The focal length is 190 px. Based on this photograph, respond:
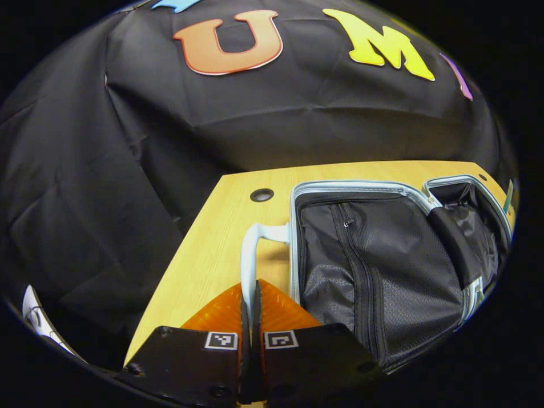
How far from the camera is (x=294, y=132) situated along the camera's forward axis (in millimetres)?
426

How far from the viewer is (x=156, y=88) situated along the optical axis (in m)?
0.318

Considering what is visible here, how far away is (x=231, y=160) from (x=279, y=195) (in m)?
0.208

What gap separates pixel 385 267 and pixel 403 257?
0.112ft

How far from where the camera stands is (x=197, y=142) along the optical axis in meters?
0.446

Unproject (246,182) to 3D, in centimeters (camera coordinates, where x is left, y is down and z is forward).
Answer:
(6.2, -6.1, 44.4)

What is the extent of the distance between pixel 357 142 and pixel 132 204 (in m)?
0.653

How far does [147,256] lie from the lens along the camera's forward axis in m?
0.448

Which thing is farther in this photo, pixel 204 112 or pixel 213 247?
pixel 204 112

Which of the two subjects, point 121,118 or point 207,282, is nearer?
point 207,282

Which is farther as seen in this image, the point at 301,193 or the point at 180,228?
the point at 180,228

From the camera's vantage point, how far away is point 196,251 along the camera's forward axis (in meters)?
0.262

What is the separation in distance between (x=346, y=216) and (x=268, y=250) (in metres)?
0.125

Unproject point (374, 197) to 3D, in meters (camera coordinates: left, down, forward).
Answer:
(-0.167, -0.012, 0.260)

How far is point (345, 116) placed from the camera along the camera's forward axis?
387 millimetres

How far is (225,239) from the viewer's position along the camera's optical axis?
0.281m

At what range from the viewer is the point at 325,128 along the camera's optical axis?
0.414 metres
